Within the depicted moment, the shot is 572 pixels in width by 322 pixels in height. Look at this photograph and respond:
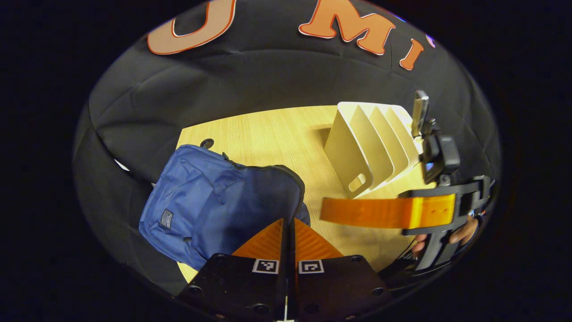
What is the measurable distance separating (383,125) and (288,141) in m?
0.338

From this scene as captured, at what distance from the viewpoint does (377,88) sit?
1.604 ft

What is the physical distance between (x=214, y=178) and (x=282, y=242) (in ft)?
0.819

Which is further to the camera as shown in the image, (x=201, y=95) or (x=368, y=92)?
(x=368, y=92)

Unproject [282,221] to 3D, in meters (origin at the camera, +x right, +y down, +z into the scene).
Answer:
(-0.002, 0.063, 0.136)

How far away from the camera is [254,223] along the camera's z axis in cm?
24.4

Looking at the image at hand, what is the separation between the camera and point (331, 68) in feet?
1.286

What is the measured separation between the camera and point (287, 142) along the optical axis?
19.56 inches

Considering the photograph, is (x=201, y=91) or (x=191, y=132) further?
(x=191, y=132)

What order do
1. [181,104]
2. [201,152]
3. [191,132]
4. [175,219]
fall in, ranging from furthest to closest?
[191,132] → [181,104] → [201,152] → [175,219]

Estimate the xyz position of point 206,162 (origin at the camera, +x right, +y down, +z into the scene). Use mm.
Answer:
(-184, -11, 300)

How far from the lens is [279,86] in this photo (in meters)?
0.457

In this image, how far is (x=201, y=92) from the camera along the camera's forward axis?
37.5cm

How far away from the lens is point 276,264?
64mm

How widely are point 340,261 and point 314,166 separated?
39.3cm

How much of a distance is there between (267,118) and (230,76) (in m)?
0.259

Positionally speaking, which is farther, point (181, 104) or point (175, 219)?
point (181, 104)

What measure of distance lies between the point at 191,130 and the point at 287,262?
661mm

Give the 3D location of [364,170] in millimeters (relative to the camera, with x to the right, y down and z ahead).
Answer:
(184, 11, 295)

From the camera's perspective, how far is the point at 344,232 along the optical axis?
32.6cm

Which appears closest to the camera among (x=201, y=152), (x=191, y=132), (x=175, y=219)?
(x=175, y=219)

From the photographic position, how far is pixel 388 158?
0.294 m

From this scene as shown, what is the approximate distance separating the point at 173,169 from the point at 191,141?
26.7cm
